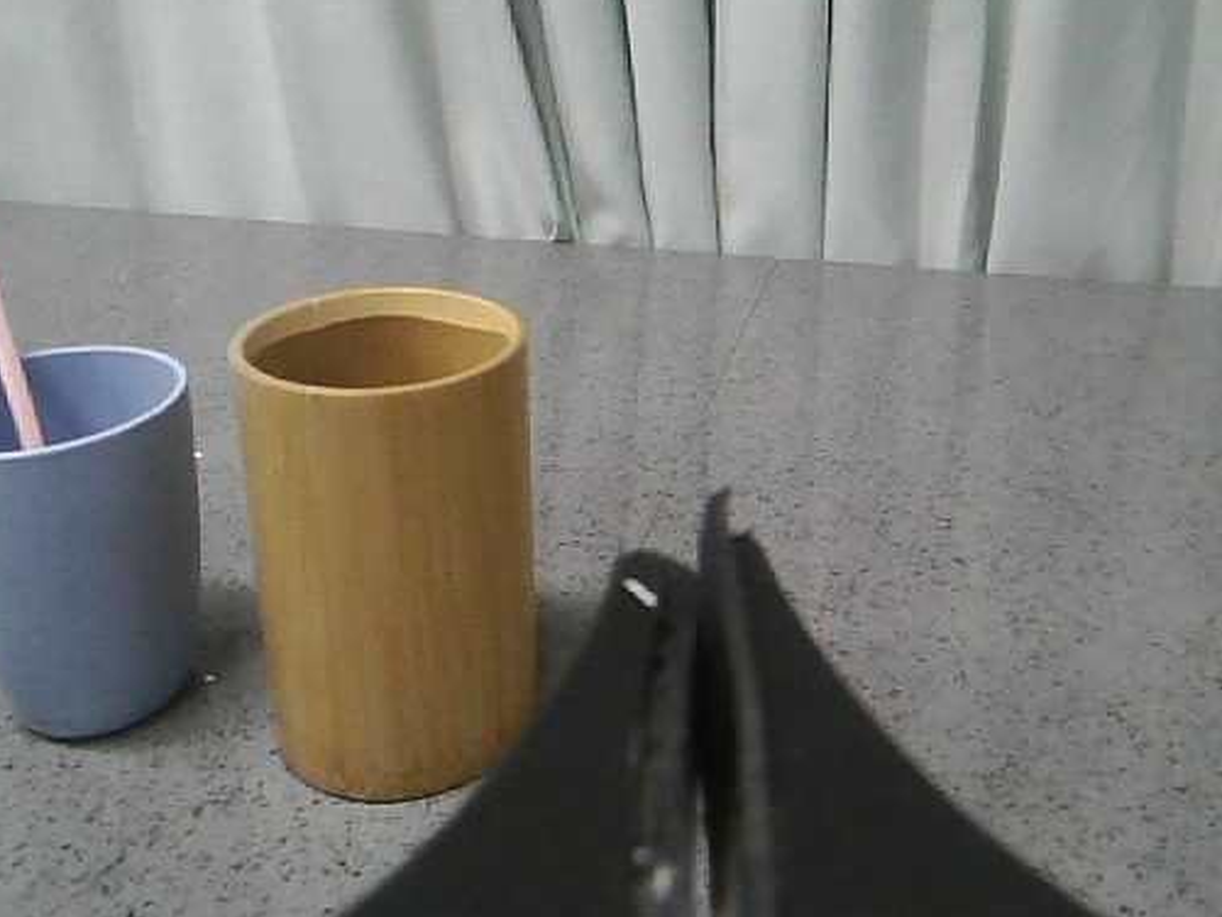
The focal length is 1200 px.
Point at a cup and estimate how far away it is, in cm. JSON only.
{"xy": [67, 539], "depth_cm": 34.2}
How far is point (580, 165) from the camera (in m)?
0.83
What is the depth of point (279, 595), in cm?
33.9
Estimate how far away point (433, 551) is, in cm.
32.8
